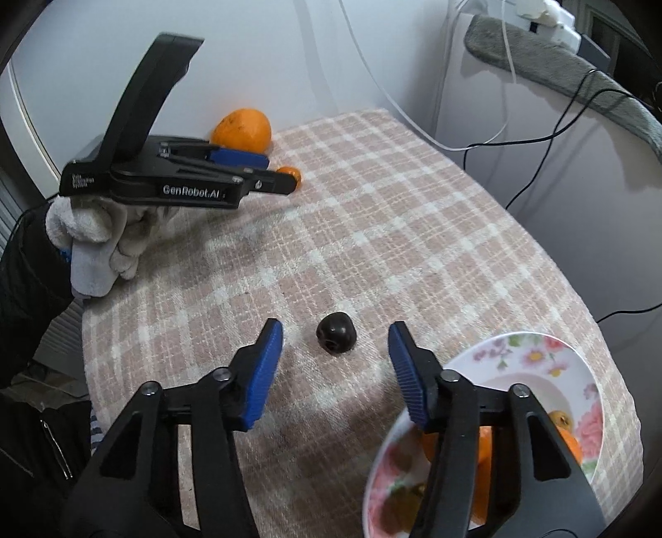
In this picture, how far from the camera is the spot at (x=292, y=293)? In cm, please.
18.0
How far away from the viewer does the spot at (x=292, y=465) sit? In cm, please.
11.3
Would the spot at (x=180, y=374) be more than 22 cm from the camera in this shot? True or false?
false
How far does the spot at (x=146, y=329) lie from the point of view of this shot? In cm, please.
16.1
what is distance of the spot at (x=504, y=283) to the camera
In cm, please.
17.4
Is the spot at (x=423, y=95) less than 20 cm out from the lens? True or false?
false
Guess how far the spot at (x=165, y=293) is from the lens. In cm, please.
17.9
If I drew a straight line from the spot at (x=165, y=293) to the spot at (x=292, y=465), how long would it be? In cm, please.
16.4
